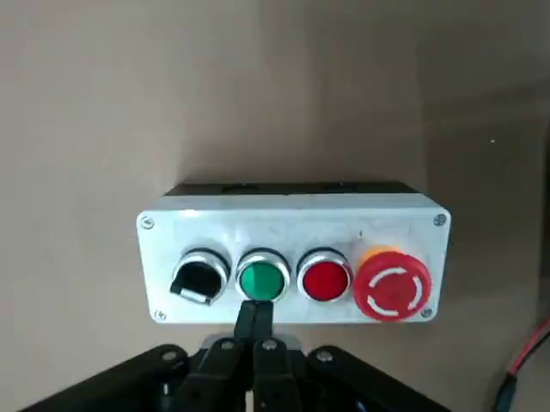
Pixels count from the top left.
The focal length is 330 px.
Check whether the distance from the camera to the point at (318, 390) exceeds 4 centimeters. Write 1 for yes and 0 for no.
1
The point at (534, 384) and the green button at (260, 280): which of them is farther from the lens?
point at (534, 384)
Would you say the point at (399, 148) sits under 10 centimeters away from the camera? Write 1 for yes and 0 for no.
0
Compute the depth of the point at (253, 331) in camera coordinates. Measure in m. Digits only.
0.126
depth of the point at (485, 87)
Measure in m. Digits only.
0.219
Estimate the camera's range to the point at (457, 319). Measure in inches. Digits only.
10.7
